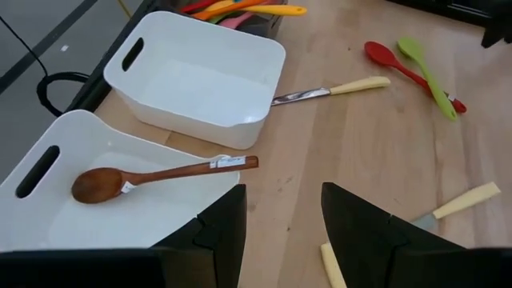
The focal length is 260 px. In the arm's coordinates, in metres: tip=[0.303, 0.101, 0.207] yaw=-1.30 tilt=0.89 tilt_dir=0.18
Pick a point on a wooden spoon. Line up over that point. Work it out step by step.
Wooden spoon: at (152, 176)
Spot straight below the gripper: (247, 259)
Offset right in the picture ≈ -0.106 m
Offset up in the picture ≈ 0.075 m
Picture right, in the arm's axes = (cos(yaw), sin(yaw)) = (cos(-1.30), sin(-1.30)) = (0.267, -0.964)
Picture up, in the arm's axes = (-sin(yaw), cos(yaw)) = (0.964, 0.267)
Move = offset right × picture right + offset up × picture up = -0.106 × (0.267, -0.964) + 0.075 × (0.964, 0.267) = (0.044, 0.122) m
Target = tip + move = (0.303, 0.101) + (0.044, 0.122) = (0.347, 0.223) m
Distance to move = √(0.044² + 0.122²) = 0.130 m
Lined up before moving (within 0.02 m)? 0.130 ≥ 0.02, so no
